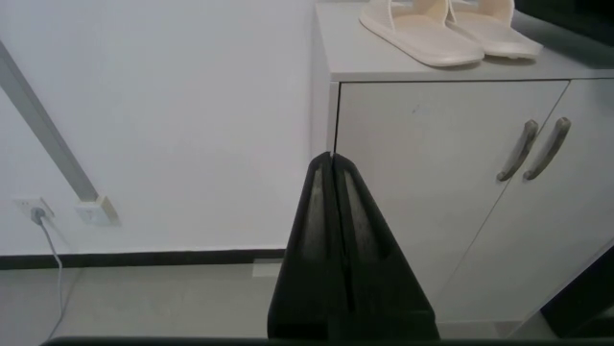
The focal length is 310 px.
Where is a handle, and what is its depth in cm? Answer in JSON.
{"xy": [563, 123], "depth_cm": 30.2}
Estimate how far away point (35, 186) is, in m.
0.628
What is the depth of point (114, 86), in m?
0.504
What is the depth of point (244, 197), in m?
0.674
